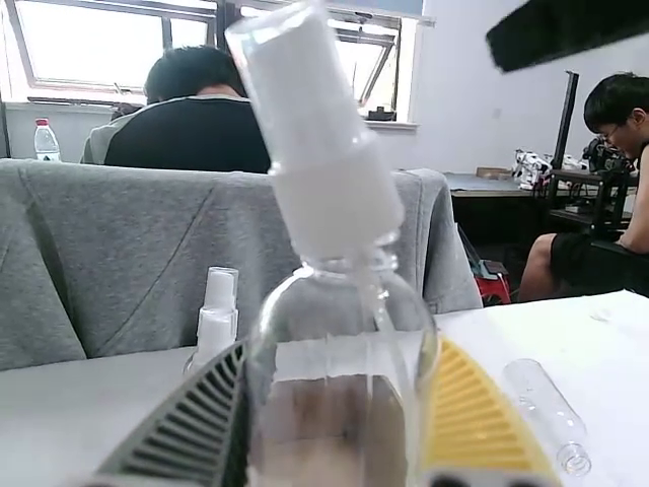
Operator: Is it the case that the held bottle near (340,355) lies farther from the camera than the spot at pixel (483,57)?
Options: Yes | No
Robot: No
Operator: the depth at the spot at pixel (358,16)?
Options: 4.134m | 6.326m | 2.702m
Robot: 2.702m
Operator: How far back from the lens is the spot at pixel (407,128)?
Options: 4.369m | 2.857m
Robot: 2.857m
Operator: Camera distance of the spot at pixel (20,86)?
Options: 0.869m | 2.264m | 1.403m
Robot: 2.264m
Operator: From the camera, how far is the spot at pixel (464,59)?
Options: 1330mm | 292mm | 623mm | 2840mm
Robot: 2840mm
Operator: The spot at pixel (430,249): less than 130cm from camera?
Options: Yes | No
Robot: Yes
